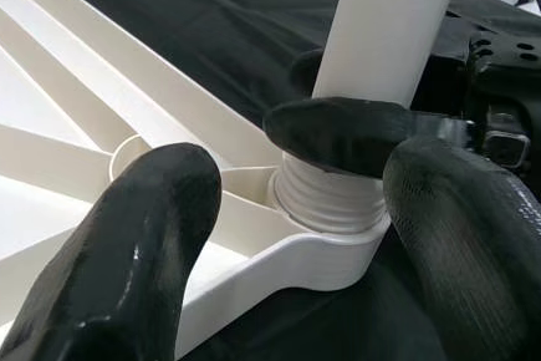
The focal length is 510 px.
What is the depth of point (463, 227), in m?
0.07
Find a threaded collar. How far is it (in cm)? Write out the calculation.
Position in the image: (327, 198)
Edge pixels: (270, 183), (381, 216)
Apparent size = sqrt((381 - 270)^2 + (216 - 183)^2) = 116 px
Actual size ≈ 4.4 cm
Distance = focal length * actual size / apparent size = 510 * 4.4 / 116 = 19.3 cm
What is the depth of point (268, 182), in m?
0.21
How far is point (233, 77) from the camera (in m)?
0.36
